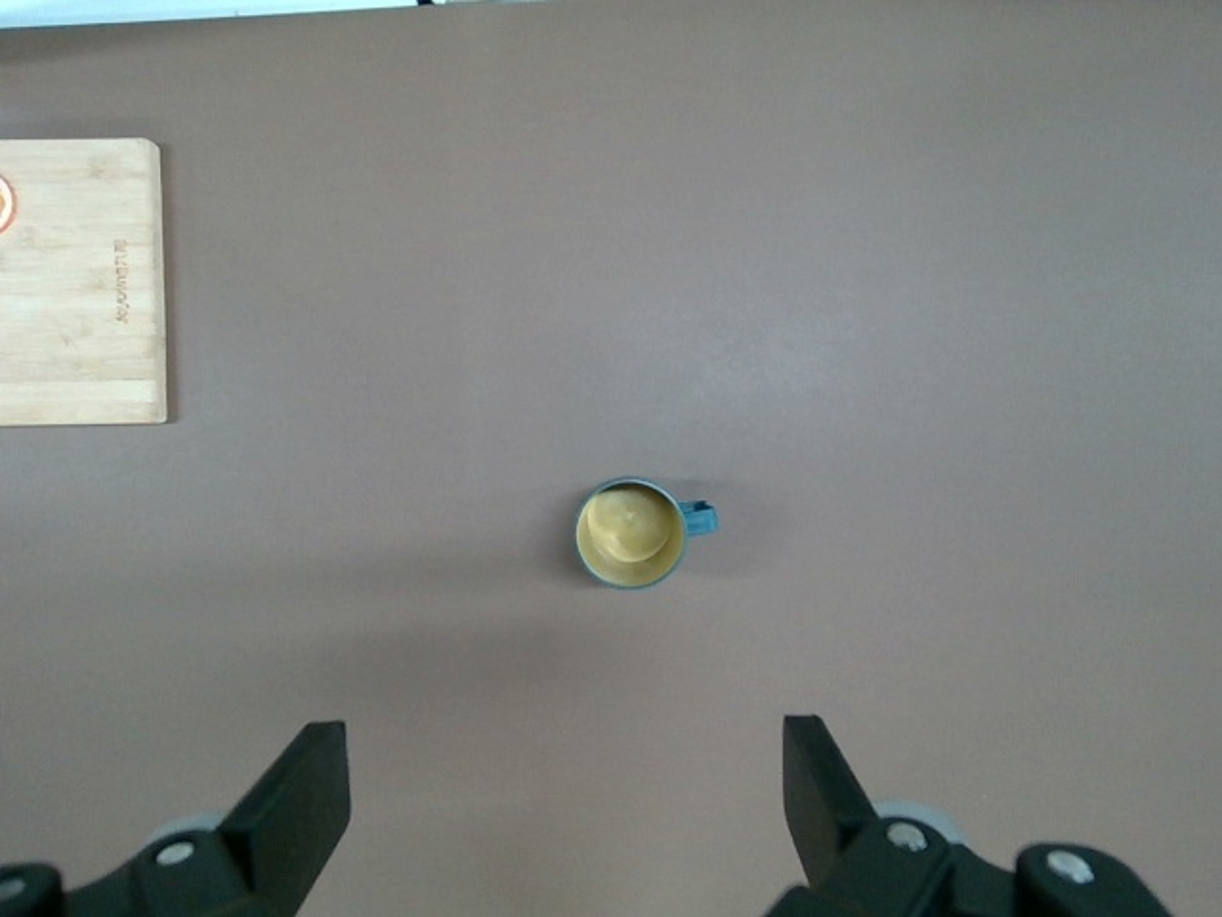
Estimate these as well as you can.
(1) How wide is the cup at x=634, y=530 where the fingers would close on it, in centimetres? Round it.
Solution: 9cm.
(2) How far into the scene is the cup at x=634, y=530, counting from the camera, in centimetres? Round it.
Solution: 62cm.
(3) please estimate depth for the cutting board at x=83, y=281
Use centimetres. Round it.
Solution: 62cm.
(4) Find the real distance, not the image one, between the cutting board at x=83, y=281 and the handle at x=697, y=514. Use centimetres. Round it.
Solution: 56cm.
